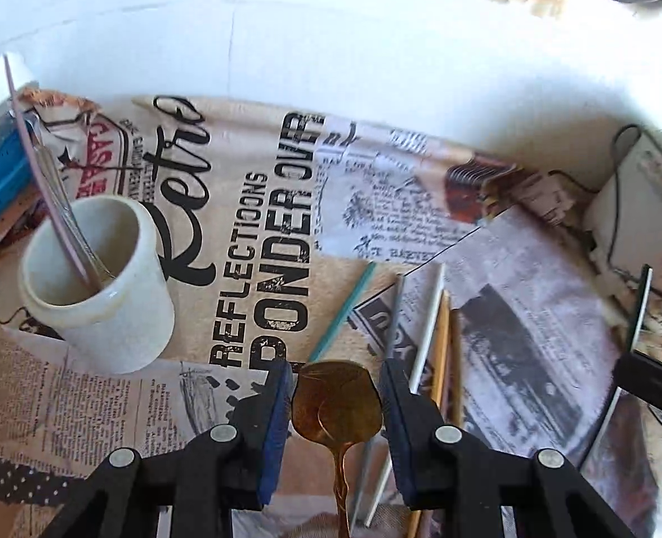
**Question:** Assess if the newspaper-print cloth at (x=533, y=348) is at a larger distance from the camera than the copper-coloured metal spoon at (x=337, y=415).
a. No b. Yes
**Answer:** b

